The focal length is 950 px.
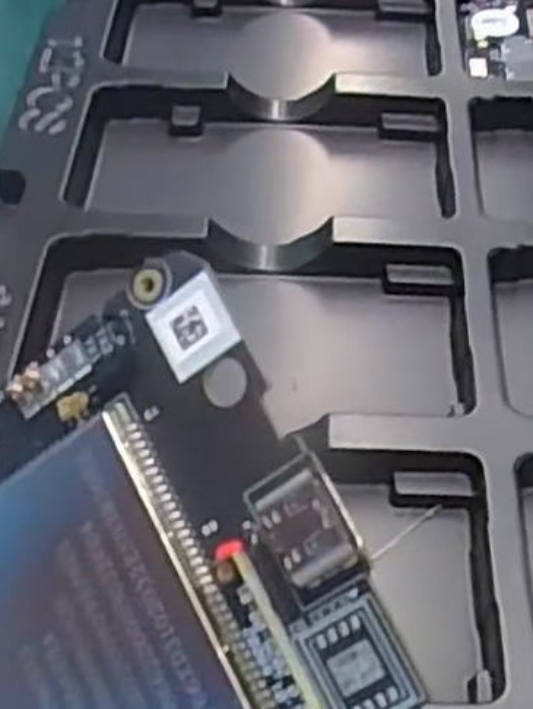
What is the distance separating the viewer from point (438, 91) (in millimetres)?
371

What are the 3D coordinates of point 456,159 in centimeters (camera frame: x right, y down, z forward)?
(7.0, -7.1, 34.6)

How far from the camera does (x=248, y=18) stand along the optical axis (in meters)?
0.435

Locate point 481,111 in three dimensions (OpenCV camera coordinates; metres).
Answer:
(0.084, -0.094, 0.367)

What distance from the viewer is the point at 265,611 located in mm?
87

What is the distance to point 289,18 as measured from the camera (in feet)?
1.416

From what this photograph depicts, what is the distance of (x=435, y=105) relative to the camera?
1.210 ft

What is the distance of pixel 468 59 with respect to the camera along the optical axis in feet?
1.283

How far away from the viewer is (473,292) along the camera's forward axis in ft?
0.991

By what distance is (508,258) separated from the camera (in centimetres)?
31.1

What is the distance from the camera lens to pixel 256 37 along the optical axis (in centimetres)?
43.4

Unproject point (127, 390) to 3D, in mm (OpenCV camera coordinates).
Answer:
(-14, 4, 97)
